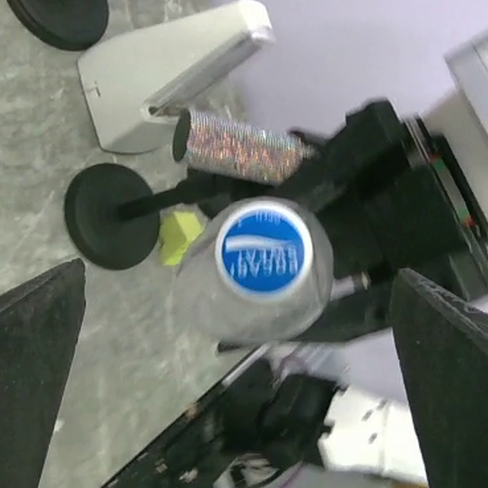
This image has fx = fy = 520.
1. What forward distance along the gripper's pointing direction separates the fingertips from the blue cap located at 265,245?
0.8 centimetres
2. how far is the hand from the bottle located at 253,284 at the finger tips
0.5 centimetres
